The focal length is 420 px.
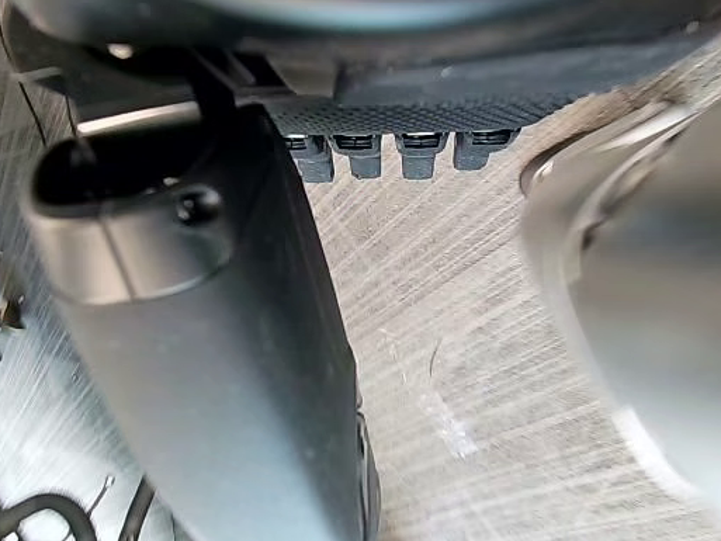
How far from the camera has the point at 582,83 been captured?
6.1 centimetres

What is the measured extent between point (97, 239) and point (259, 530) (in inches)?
1.95

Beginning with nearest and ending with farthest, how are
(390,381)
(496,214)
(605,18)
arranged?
(605,18), (496,214), (390,381)

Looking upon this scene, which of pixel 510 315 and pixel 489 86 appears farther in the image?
pixel 510 315

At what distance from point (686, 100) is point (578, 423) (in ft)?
1.599

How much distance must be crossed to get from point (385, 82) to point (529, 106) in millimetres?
38

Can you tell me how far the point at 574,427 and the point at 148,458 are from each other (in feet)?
2.495

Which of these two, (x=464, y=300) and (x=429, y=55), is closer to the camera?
(x=429, y=55)

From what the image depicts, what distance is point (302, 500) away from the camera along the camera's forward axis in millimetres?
65

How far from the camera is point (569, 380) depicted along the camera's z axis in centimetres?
65.4

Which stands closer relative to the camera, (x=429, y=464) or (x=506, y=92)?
(x=506, y=92)

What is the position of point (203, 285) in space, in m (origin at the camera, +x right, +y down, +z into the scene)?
(-0.017, 0.002, 0.047)

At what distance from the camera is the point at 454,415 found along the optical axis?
79.5 centimetres

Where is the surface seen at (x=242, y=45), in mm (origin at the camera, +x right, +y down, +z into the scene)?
(-14, -27, 52)

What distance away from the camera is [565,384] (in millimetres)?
660

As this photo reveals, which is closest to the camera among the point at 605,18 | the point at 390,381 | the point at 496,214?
the point at 605,18

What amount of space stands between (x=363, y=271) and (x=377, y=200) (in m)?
0.142

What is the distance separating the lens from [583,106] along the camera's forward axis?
1.666 ft

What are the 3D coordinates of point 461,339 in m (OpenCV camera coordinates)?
(0.173, 0.119, 0.728)

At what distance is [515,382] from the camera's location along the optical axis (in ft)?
2.313

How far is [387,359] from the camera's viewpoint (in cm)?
82.9

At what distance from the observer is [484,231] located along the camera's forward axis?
636mm

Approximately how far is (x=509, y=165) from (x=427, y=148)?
49.4 centimetres
